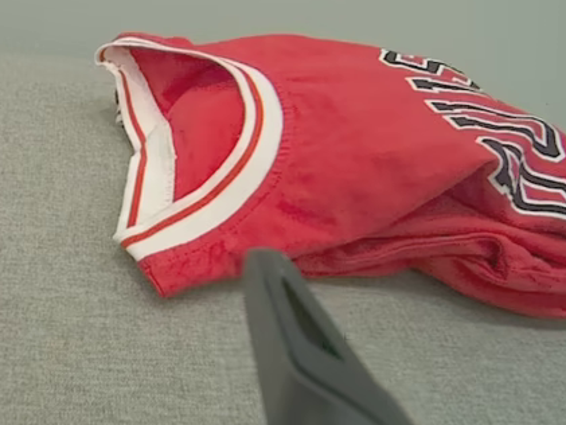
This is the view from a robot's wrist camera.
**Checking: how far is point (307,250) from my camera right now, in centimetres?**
Roughly 28.3cm from the viewpoint.

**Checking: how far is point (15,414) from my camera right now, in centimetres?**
Roughly 20.0cm from the viewpoint.

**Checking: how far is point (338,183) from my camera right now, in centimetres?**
Roughly 28.5cm from the viewpoint.

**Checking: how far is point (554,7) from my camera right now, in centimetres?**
Roughly 91.9cm from the viewpoint.

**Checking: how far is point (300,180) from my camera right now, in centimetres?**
Roughly 28.7cm from the viewpoint.

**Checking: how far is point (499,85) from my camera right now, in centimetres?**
Roughly 95.9cm from the viewpoint.

